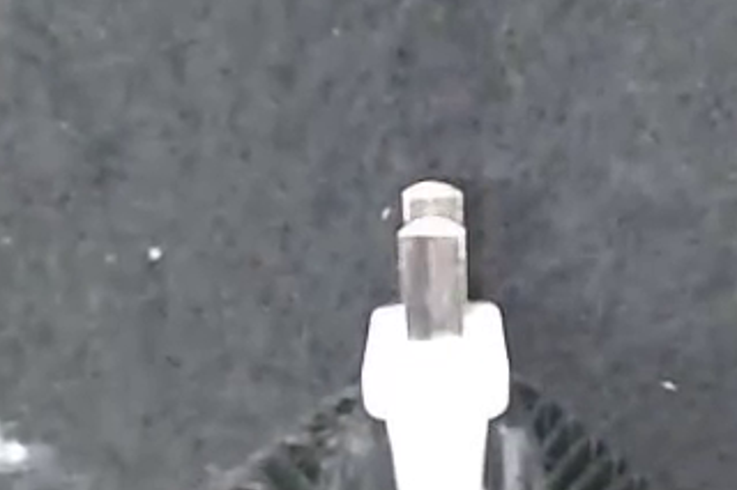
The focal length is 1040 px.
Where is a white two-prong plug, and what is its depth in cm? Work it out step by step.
Position in the image: (438, 479)
Edge pixels: (374, 417), (496, 417)
Size in pixels = 496 − 374 = 122 px
True size ≈ 1.3 cm
Depth = focal length × true size / size in pixels = 1040 × 1.3 / 122 = 11.1 cm
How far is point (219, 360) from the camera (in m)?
0.117
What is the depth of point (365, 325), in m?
0.117
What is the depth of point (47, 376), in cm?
11.7
